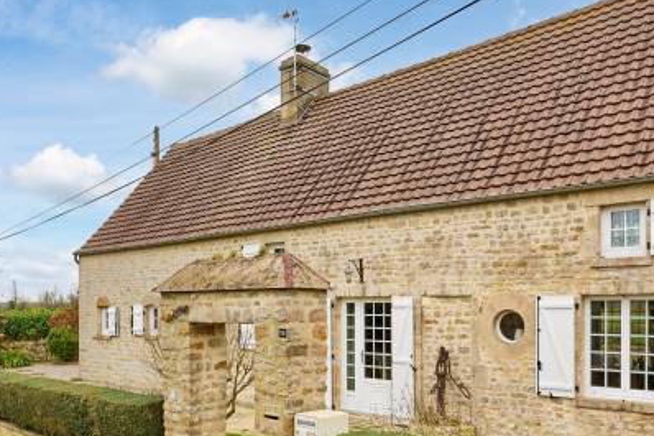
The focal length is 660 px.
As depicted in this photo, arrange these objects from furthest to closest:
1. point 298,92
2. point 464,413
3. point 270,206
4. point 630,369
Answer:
point 298,92, point 270,206, point 464,413, point 630,369

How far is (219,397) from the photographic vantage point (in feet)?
27.8

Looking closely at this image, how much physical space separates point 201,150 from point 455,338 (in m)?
11.9

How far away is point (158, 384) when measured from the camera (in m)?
16.9

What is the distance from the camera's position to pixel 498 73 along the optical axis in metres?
12.1

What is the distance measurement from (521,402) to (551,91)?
502cm

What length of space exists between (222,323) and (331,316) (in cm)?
409

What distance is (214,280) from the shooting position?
7.95 meters

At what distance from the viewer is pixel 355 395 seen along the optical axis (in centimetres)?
1160

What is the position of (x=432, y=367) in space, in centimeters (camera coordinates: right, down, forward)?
(169, 235, 1030)

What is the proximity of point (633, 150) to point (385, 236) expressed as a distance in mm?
4352

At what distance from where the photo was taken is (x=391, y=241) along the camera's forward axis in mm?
11066

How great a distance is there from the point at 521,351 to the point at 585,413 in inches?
46.8

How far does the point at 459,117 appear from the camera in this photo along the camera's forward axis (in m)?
11.8

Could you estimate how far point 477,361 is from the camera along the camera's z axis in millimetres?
9704

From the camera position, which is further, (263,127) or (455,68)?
(263,127)

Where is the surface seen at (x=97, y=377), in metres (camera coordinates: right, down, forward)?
(-6.37, 4.48, 19.47)

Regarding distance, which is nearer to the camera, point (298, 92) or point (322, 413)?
point (322, 413)

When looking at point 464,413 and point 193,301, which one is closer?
point 193,301

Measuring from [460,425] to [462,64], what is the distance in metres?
7.17

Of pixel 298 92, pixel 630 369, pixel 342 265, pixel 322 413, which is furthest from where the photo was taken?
pixel 298 92

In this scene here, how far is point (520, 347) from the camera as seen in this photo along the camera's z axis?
916cm

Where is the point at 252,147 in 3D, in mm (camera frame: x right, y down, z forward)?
(-1867, -1820, 17149)
